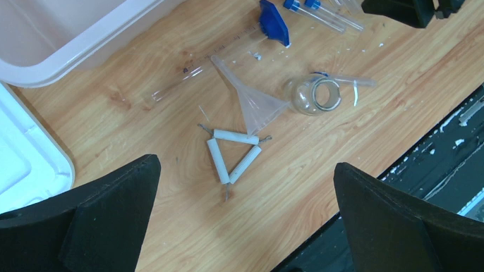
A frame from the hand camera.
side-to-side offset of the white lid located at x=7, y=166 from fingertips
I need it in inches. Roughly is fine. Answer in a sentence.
The left/right displacement of the white lid located at x=7, y=166 relative to the tool tip is 10 inches left.
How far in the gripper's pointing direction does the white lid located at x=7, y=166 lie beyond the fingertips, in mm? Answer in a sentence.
The white lid located at x=7, y=166 lies ahead of the gripper tips, along the gripper axis, by 89 millimeters.
